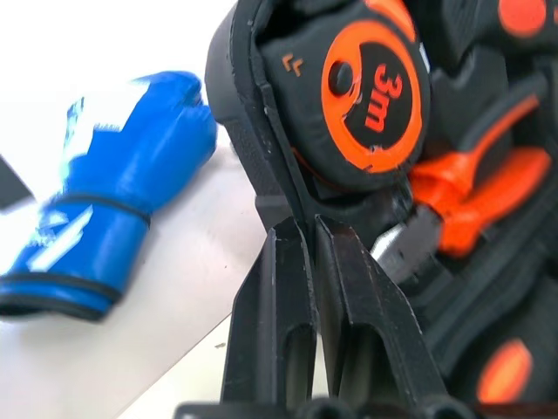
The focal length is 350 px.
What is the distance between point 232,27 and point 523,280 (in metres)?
0.148

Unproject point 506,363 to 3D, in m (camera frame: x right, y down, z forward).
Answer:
(0.085, 0.057, 0.125)

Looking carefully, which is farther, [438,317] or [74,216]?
[74,216]

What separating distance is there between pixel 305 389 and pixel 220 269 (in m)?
0.144

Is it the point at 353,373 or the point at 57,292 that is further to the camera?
the point at 57,292

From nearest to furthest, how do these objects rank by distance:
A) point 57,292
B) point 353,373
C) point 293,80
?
point 353,373 → point 293,80 → point 57,292

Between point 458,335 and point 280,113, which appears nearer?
point 280,113

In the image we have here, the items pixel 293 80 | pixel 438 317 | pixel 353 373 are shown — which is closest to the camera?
pixel 353 373

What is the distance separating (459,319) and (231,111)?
0.117 metres

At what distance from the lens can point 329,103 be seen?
91 millimetres

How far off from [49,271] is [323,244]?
159 mm

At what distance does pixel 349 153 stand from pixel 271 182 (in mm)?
24

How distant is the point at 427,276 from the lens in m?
0.131

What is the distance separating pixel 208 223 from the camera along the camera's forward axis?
23.5 cm

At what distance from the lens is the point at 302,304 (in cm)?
6.2

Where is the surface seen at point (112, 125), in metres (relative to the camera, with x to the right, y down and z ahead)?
(-0.110, -0.057, 0.228)

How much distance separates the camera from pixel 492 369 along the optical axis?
0.410 feet

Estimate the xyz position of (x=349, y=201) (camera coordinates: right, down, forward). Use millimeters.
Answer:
(22, -3, 106)

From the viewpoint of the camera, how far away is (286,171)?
9.0 cm

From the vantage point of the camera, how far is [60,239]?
0.606ft

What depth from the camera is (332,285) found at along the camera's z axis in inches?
2.62

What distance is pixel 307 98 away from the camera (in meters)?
0.088

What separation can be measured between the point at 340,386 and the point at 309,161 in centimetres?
5.5
